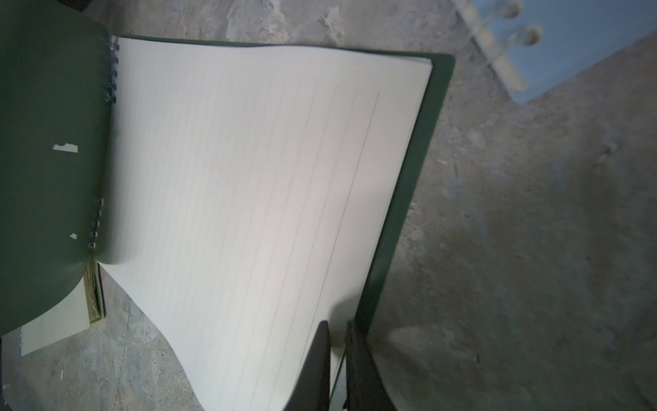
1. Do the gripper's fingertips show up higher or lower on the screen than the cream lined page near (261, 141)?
lower
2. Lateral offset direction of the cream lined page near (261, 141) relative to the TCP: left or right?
left
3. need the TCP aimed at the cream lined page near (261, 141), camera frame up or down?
up
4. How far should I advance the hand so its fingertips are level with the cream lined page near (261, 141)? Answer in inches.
2.2 in
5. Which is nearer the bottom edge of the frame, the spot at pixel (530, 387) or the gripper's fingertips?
the spot at pixel (530, 387)
